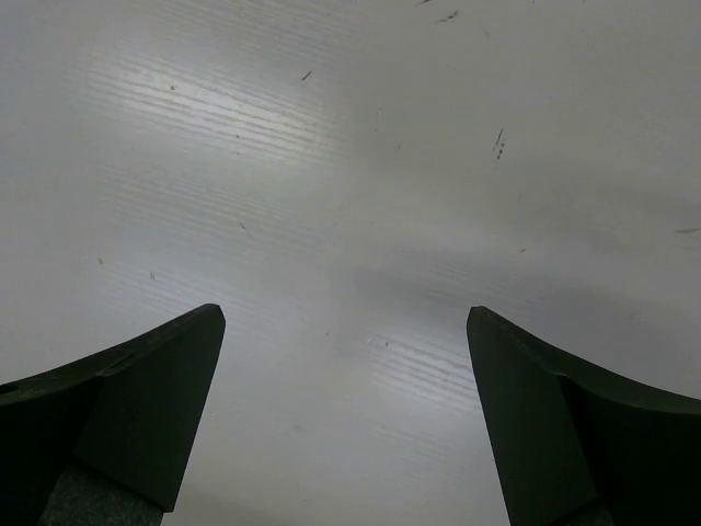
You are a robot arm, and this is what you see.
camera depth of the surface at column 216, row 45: 24.2 cm
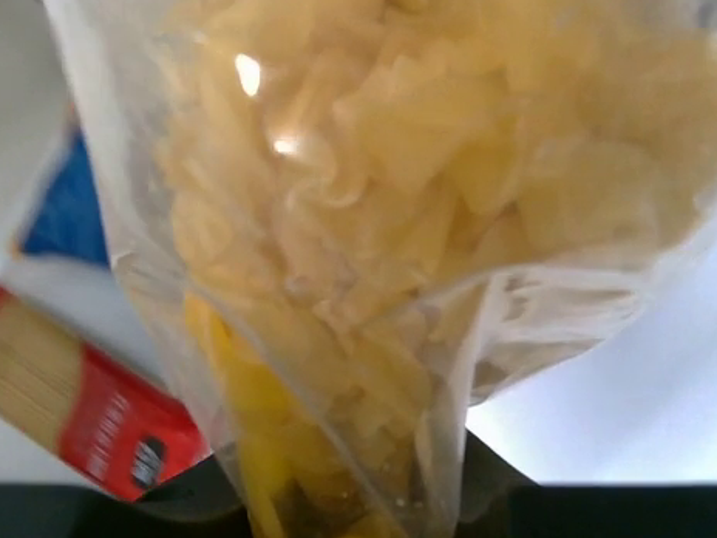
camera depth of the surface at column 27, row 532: 6.1 cm
